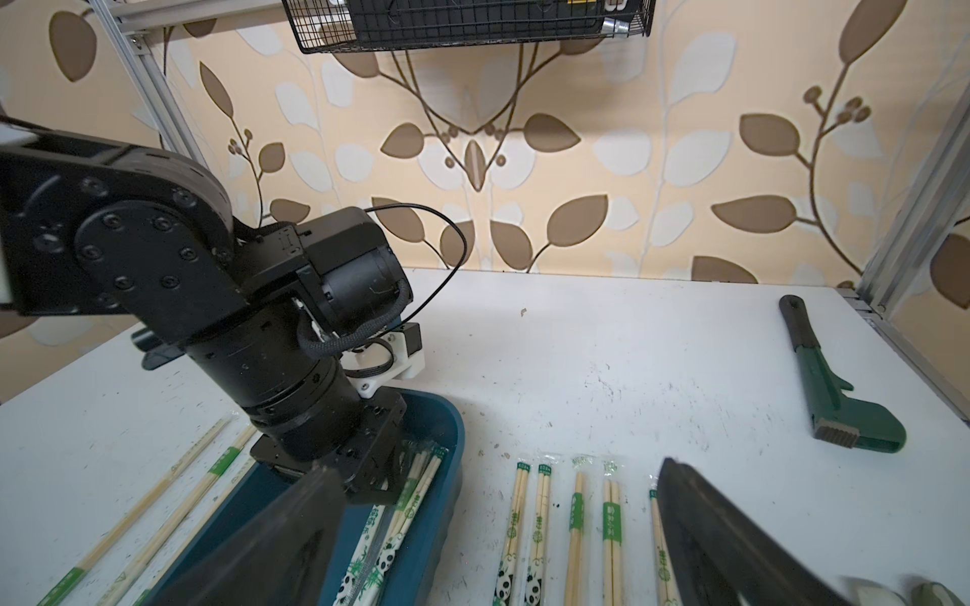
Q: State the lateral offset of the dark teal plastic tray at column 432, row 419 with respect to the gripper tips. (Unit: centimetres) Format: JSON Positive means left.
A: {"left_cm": 5.9}
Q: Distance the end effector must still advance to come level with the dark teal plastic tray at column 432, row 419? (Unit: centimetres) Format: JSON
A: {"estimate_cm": 17.6}
